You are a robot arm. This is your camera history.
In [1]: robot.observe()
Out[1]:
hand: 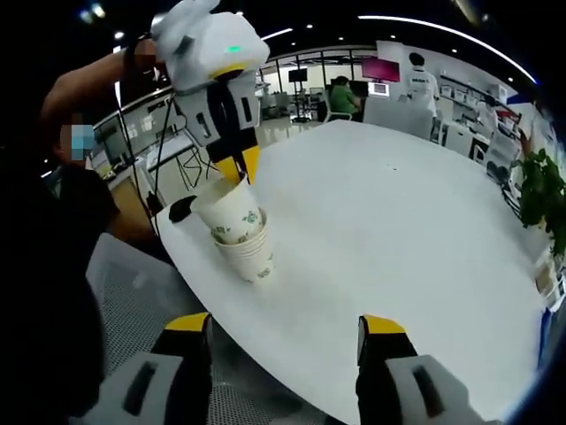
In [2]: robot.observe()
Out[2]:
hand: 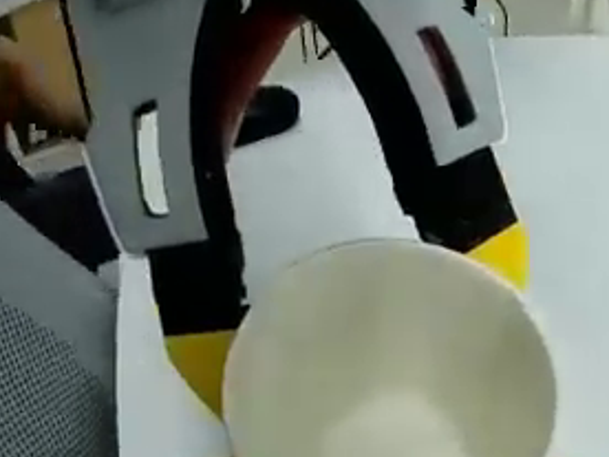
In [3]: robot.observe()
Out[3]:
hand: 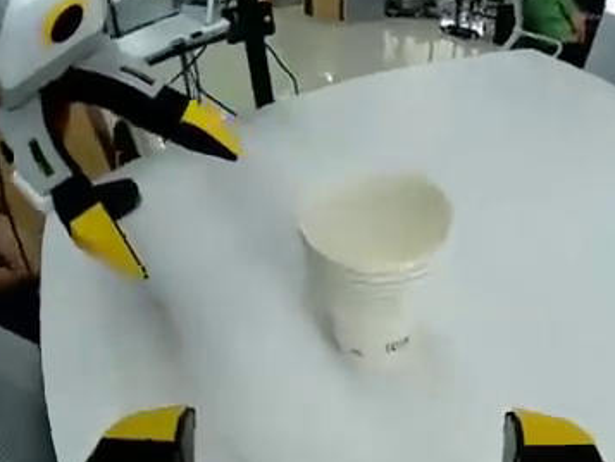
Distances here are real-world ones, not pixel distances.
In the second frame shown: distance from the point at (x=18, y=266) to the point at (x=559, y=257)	34.3 centimeters
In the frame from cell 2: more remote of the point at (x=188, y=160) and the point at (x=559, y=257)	the point at (x=559, y=257)
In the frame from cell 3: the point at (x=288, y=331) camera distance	26.2 centimeters
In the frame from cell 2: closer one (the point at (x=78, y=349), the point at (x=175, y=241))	the point at (x=175, y=241)
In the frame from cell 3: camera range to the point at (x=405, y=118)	49.3 centimeters
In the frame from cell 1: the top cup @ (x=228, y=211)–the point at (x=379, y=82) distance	310.3 centimeters
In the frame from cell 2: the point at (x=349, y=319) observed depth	12.1 centimeters
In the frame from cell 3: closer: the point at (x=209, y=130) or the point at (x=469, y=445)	the point at (x=469, y=445)
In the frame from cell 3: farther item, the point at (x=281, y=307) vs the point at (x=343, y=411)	the point at (x=281, y=307)
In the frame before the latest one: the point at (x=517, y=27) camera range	231.2 centimeters
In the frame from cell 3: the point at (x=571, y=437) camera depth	6.4 centimeters
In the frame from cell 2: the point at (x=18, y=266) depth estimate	25.0 centimeters
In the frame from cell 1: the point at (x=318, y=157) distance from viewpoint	60.2 centimeters
